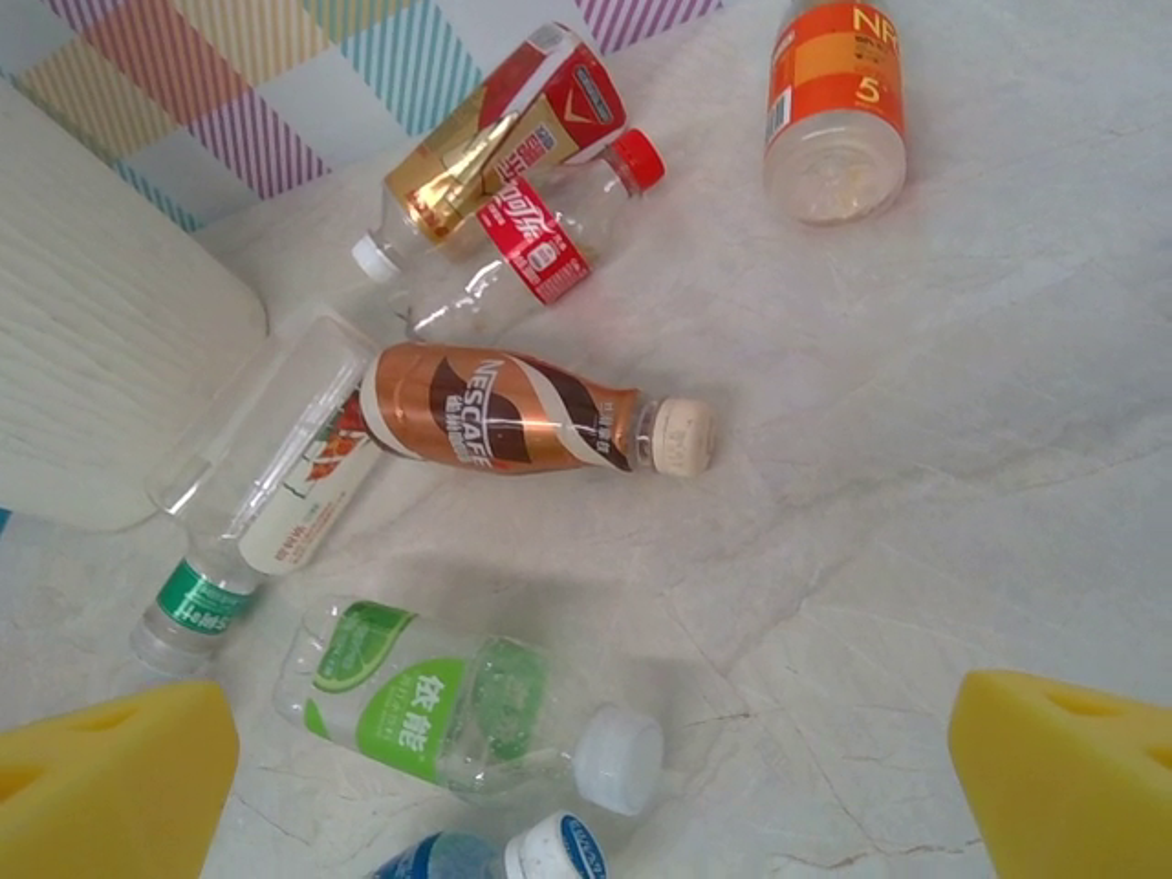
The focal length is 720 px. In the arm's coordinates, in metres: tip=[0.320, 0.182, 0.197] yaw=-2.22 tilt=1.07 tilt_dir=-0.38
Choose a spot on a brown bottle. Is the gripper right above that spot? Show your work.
Brown bottle: at (445, 403)
Spot straight below the gripper: (840, 812)
Error right in the picture ~ -0.130 m
Error up in the picture ~ 0.164 m
Picture right, in the arm's axes = (cos(yaw), sin(yaw)) = (cos(-2.22), sin(-2.22)) = (-0.605, -0.797)
Picture up, in the arm's axes = (-sin(yaw), cos(yaw)) = (0.797, -0.605)
Move = error right * picture right + error up * picture up = -0.130 * (-0.605, -0.797) + 0.164 * (0.797, -0.605) = (0.209, 0.004) m
New position = tip + move = (0.320, 0.182) + (0.209, 0.004) = (0.529, 0.186) m
Distance to move = sqrt(0.209**2 + 0.004**2) = 0.209 m
Lined up (within 0.02 m)? 0.209 >= 0.02, so no
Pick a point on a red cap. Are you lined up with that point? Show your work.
Red cap: at (632, 147)
Spot straight below the gripper: (840, 812)
Error right in the picture ~ -0.037 m
Error up in the picture ~ 0.300 m
Picture right, in the arm's axes = (cos(yaw), sin(yaw)) = (cos(-2.22), sin(-2.22)) = (-0.605, -0.797)
Picture up, in the arm's axes = (-sin(yaw), cos(yaw)) = (0.797, -0.605)
Move = error right * picture right + error up * picture up = -0.037 * (-0.605, -0.797) + 0.300 * (0.797, -0.605) = (0.261, -0.152) m
New position = tip + move = (0.320, 0.182) + (0.261, -0.152) = (0.581, 0.030) m
Distance to move = sqrt(0.261**2 + (-0.152)**2) = 0.302 m
Lined up (within 0.02 m)? 0.302 >= 0.02, so no
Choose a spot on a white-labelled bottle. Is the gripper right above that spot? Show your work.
White-labelled bottle: at (478, 715)
Spot straight below the gripper: (840, 812)
Error right in the picture ~ -0.106 m
Error up in the picture ~ 0.031 m
Picture right, in the arm's axes = (cos(yaw), sin(yaw)) = (cos(-2.22), sin(-2.22)) = (-0.605, -0.797)
Picture up, in the arm's axes = (-sin(yaw), cos(yaw)) = (0.797, -0.605)
Move = error right * picture right + error up * picture up = -0.106 * (-0.605, -0.797) + 0.031 * (0.797, -0.605) = (0.089, 0.066) m
New position = tip + move = (0.320, 0.182) + (0.089, 0.066) = (0.409, 0.248) m
Distance to move = sqrt(0.089**2 + 0.066**2) = 0.111 m
Lined up (within 0.02 m)? 0.111 >= 0.02, so no
